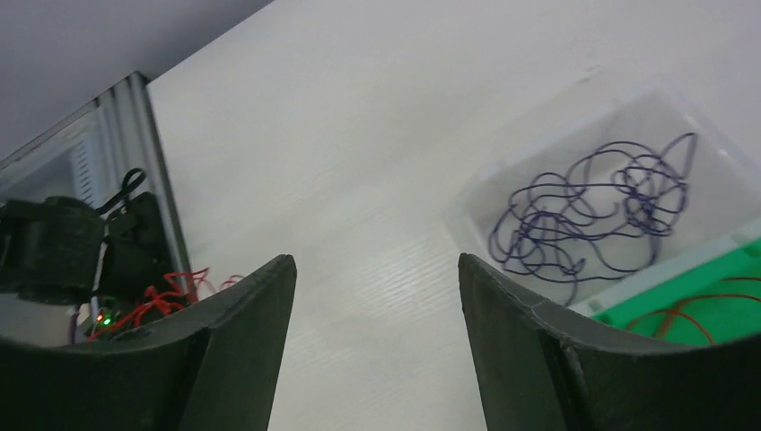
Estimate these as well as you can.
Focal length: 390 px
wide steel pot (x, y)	not in this picture
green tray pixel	(718, 260)
